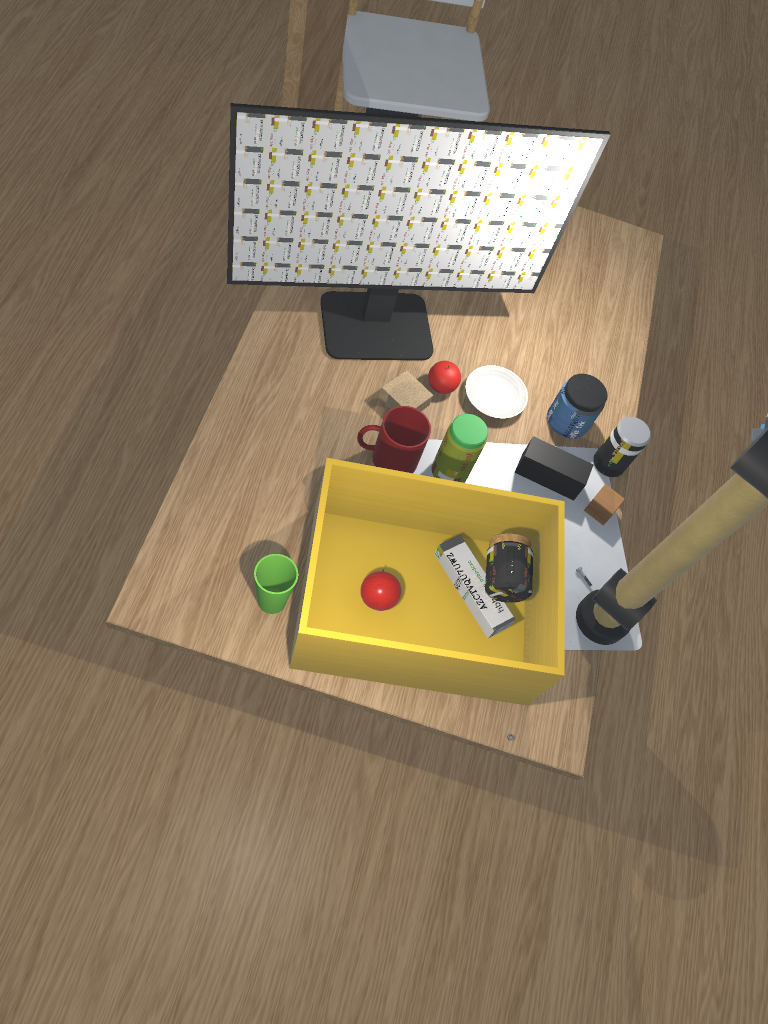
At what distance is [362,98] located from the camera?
2437 millimetres

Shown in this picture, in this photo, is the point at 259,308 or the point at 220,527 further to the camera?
the point at 259,308

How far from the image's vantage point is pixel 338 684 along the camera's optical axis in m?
1.364

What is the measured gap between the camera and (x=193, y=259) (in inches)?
104.01

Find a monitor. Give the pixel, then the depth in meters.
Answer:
[396,213], 1.454 meters

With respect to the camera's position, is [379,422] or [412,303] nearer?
[379,422]

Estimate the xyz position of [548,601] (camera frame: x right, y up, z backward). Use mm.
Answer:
(265, -144, -1359)

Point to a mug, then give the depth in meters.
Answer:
[403, 432], 1.576 meters

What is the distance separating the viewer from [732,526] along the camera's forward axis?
3.591 ft

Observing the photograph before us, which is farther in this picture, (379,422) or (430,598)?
(379,422)

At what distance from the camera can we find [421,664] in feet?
4.195

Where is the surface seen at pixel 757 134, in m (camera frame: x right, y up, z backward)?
(1.539, 1.556, -3.481)

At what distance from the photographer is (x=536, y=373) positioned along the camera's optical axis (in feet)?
5.718

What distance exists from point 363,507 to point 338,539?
0.238 ft

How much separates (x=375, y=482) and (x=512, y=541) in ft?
0.818

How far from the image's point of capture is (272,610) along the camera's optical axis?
138.1 centimetres

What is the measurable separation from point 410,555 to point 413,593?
0.072 meters

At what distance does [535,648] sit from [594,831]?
0.890 m

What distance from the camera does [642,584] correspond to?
51.30 inches
